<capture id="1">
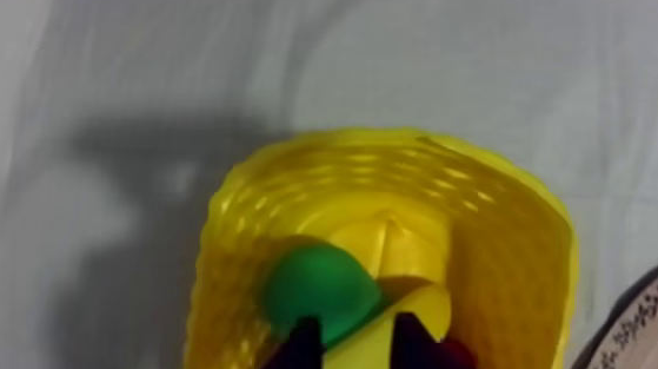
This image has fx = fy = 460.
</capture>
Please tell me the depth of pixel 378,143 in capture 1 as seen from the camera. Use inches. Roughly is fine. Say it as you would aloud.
Nine inches
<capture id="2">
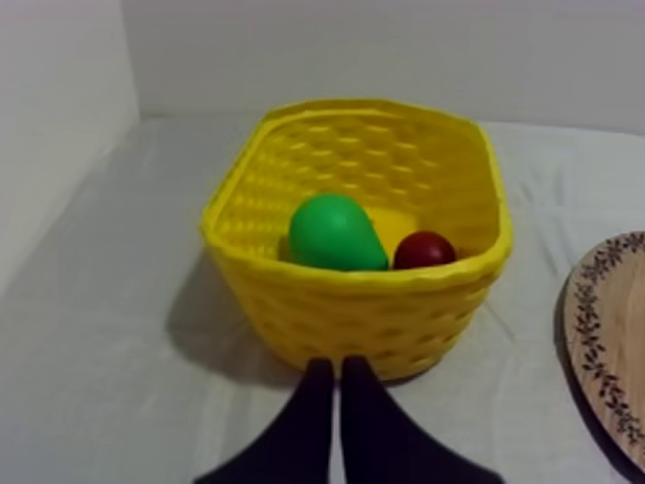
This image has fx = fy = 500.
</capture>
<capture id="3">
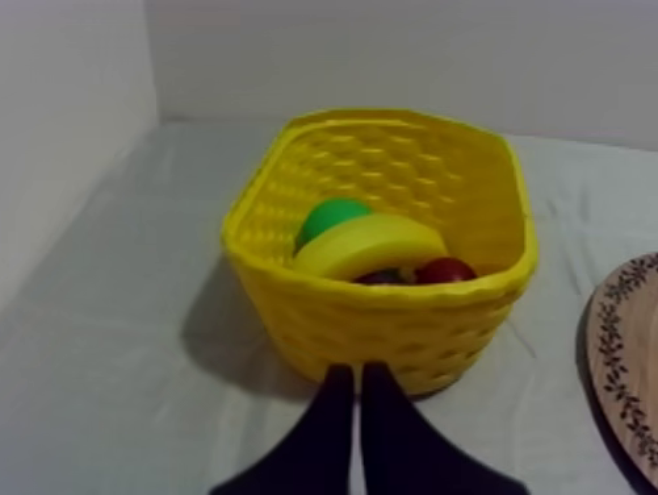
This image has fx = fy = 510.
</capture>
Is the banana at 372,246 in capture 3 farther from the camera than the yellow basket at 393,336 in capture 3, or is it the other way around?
The banana
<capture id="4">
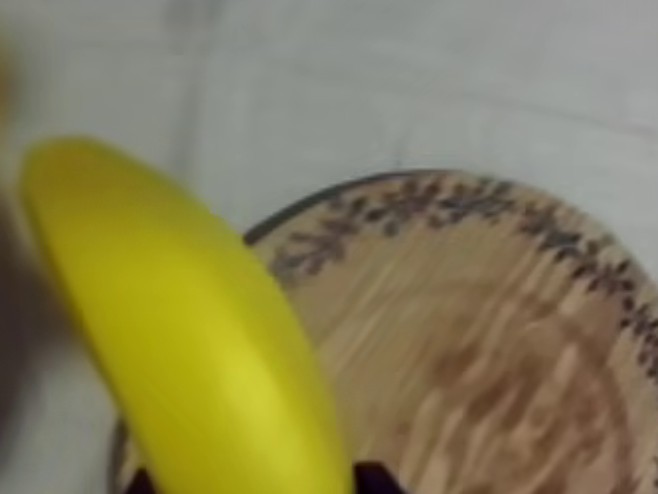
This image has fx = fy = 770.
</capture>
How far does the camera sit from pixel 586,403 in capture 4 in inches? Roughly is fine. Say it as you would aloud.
Fifteen inches
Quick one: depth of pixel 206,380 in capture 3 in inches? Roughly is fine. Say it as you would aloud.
Thirteen inches
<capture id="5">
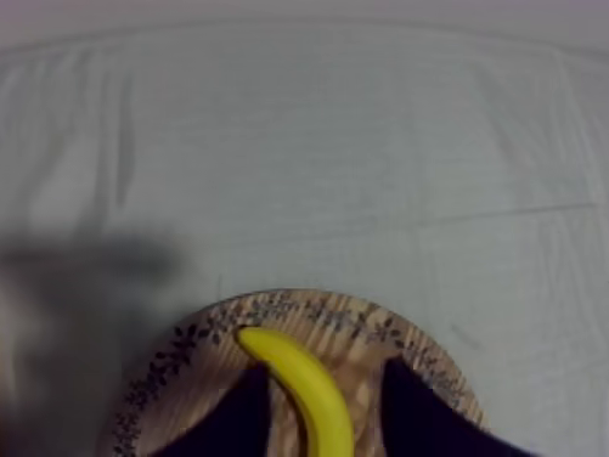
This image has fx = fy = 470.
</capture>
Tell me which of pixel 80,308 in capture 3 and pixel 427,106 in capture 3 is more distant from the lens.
Pixel 427,106 in capture 3
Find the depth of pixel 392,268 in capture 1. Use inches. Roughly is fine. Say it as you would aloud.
Twelve inches
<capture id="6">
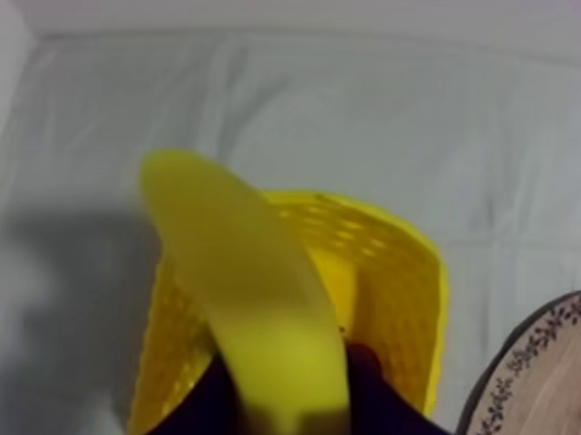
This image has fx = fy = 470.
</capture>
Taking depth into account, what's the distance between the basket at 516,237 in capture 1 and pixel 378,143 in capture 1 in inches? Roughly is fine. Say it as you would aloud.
Four inches
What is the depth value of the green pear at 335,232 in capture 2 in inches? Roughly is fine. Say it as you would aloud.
Thirteen inches
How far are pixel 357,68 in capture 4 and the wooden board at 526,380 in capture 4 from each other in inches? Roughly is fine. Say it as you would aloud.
Seven inches
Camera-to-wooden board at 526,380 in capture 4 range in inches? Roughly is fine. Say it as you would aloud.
Fifteen inches
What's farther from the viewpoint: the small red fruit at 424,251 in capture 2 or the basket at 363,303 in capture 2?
The small red fruit
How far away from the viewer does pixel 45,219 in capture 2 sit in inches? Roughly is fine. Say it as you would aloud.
Nineteen inches
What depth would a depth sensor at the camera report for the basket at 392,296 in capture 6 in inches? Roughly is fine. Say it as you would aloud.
Fourteen inches
